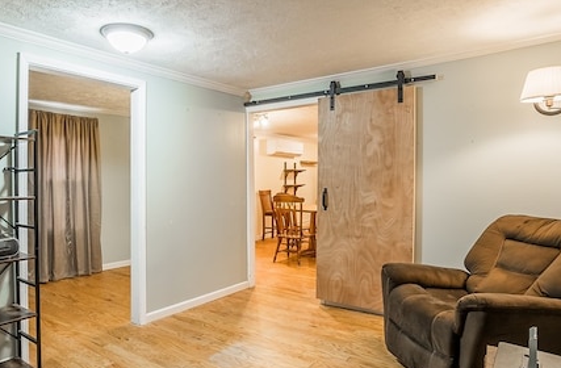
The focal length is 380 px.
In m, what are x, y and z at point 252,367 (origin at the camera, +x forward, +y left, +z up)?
(2.57, 0.20, -1.24)

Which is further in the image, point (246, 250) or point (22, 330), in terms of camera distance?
point (246, 250)

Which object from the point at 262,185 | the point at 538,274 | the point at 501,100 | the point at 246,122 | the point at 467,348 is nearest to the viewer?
the point at 467,348

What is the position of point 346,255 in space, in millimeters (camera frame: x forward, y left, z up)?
(3769, -610, -690)

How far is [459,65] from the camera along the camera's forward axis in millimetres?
3377

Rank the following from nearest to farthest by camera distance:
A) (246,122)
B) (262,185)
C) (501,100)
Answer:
(501,100) → (246,122) → (262,185)

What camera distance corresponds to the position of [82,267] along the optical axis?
4.71 metres

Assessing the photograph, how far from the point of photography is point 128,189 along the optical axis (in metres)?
5.44

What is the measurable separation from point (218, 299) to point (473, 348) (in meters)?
2.53

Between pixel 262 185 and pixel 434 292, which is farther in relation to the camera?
pixel 262 185

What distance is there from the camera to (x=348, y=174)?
3.76 meters

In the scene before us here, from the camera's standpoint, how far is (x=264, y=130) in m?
7.69

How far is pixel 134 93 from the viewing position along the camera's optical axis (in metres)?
3.23

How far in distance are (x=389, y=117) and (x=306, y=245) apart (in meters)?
4.15

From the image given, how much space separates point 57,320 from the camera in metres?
3.22

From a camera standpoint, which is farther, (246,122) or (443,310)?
(246,122)

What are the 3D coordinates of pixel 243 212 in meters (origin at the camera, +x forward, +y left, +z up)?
(4.44, 0.45, -0.33)

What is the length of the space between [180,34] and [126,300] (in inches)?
108

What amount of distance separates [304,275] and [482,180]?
8.49 ft

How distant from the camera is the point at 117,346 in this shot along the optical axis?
2.76 meters

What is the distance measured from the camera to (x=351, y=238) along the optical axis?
12.3 feet

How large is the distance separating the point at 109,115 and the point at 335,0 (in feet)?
13.4

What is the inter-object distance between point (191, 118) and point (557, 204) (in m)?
3.07
